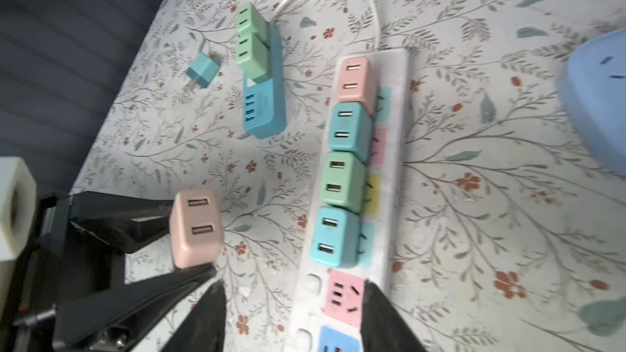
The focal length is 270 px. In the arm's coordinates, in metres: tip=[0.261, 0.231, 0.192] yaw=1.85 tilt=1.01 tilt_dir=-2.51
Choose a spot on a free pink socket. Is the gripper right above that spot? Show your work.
Free pink socket: pixel (357, 89)
Going straight down, the gripper lands at: (390, 287)
Error right in the picture ≈ 0.011 m (as if seen from straight overhead; perspective puts the point's pixel left of the landing spot)
Error up in the picture ≈ 0.143 m
Picture right, in the arm's axes = (cos(yaw), sin(yaw)) = (cos(1.85), sin(1.85)) = (-0.276, 0.961)
Picture up, in the arm's axes = (-sin(yaw), cos(yaw)) = (-0.961, -0.276)
Move = error right × picture right + error up × picture up = 0.011 × (-0.276, 0.961) + 0.143 × (-0.961, -0.276) = (-0.140, -0.029) m
New position = tip + move = (0.261, 0.231) + (-0.140, -0.029) = (0.121, 0.202) m
Length of the move = √((-0.140)² + (-0.029)²) = 0.143 m
Lined up (within 0.02 m)? 0.143 ≥ 0.02, so no
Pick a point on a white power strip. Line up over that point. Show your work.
White power strip: pixel (389, 62)
Going straight down, the gripper lands at: (390, 287)
Error right in the picture ≈ 0.037 m
Error up in the picture ≈ 0.193 m
Picture right, in the arm's axes = (cos(yaw), sin(yaw)) = (cos(1.85), sin(1.85)) = (-0.276, 0.961)
Picture up, in the arm's axes = (-sin(yaw), cos(yaw)) = (-0.961, -0.276)
Move = error right × picture right + error up × picture up = 0.037 × (-0.276, 0.961) + 0.193 × (-0.961, -0.276) = (-0.196, -0.018) m
New position = tip + move = (0.261, 0.231) + (-0.196, -0.018) = (0.065, 0.213) m
Length of the move = √((-0.196)² + (-0.018)²) = 0.197 m
Lined up before moving (within 0.02 m)? 0.197 ≥ 0.02, so no
